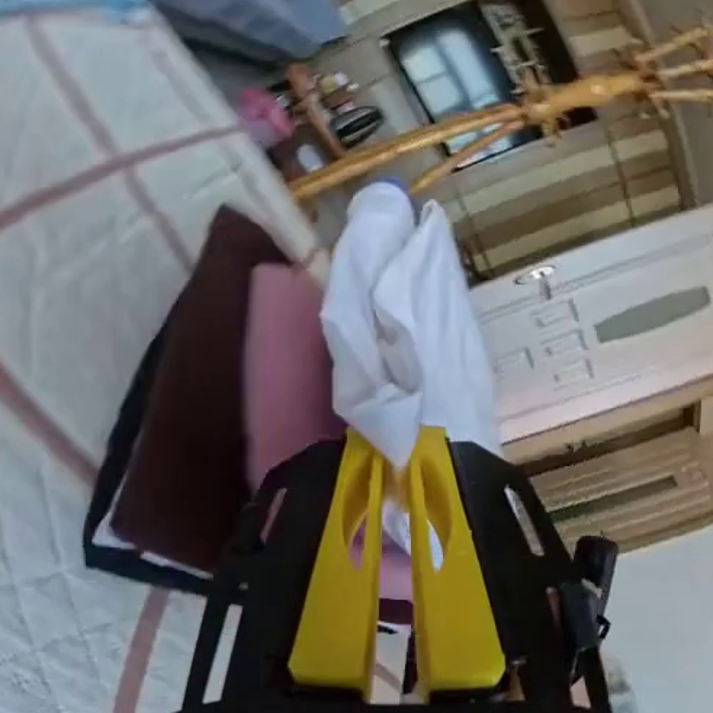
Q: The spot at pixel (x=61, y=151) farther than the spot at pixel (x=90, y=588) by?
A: 0.09 meters
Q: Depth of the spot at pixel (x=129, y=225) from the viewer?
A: 0.25 meters
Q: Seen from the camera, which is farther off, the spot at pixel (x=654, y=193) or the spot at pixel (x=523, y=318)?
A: the spot at pixel (x=654, y=193)
